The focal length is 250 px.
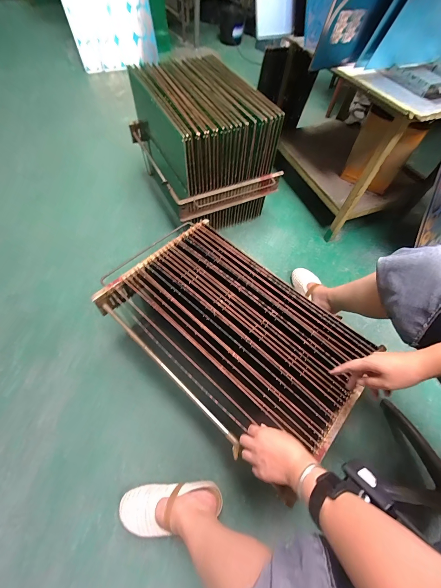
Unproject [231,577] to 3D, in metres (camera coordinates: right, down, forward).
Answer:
(0.016, 0.407, 0.364)

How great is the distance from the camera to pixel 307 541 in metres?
0.329

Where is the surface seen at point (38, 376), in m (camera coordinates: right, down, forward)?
(-0.527, 0.238, 0.732)

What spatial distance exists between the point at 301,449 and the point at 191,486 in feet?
1.090

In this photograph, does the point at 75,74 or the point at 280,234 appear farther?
the point at 75,74

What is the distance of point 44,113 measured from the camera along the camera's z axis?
1322 millimetres

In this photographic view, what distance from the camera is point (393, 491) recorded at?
58.8 cm

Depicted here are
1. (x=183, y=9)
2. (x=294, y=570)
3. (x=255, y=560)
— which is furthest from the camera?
(x=183, y=9)

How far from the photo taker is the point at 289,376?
53.3cm

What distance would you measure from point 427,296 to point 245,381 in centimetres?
36.6

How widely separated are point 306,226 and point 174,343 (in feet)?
2.660

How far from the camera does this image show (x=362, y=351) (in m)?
0.563

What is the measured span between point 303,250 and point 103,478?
3.166 feet

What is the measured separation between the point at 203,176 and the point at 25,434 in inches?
34.35

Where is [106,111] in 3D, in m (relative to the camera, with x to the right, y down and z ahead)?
(-0.642, -1.029, 1.430)

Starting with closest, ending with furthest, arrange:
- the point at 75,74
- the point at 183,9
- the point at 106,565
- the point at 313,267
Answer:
1. the point at 106,565
2. the point at 313,267
3. the point at 75,74
4. the point at 183,9

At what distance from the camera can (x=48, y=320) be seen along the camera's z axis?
0.806m

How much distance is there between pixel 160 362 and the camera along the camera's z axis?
59.8cm

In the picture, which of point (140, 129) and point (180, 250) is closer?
point (180, 250)

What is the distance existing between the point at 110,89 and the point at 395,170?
5.290ft

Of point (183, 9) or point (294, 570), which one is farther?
point (183, 9)

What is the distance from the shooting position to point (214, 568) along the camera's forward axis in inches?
15.56

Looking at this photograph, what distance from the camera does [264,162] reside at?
85.8 cm
